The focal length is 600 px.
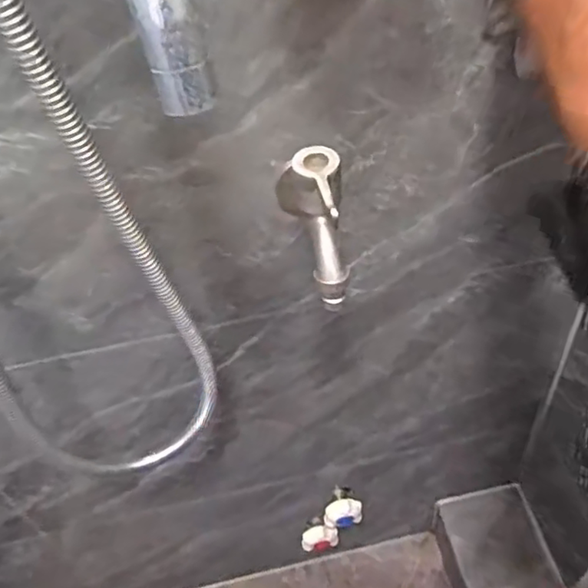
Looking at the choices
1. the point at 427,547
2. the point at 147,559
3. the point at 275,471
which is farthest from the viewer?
the point at 427,547

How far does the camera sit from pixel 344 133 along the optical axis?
39.2 cm

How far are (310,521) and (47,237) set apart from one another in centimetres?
56.3

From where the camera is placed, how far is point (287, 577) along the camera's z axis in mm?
923

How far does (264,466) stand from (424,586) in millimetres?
361

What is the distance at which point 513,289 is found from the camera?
537 mm

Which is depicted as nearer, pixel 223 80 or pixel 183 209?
pixel 223 80

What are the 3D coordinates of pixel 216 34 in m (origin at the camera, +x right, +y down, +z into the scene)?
(-0.043, -0.146, 0.332)

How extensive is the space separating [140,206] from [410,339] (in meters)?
0.290

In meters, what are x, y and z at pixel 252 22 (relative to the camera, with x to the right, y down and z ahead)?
(-0.023, -0.151, 0.328)

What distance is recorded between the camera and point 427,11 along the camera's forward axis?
1.114 ft

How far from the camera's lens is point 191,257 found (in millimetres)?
443

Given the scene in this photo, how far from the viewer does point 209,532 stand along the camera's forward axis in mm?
804

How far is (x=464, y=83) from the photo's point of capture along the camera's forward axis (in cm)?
37.9

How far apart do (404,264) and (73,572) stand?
59.7 centimetres

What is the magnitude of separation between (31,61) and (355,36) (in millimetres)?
177

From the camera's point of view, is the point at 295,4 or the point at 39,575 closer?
the point at 295,4

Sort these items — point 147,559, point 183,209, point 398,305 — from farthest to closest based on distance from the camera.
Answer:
point 147,559 → point 398,305 → point 183,209

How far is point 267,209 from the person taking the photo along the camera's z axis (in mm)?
430

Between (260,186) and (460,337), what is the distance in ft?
0.905

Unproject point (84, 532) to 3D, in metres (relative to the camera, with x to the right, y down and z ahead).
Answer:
(-0.246, 0.279, 0.740)

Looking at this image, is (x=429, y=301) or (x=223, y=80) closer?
(x=223, y=80)

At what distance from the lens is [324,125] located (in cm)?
38.6
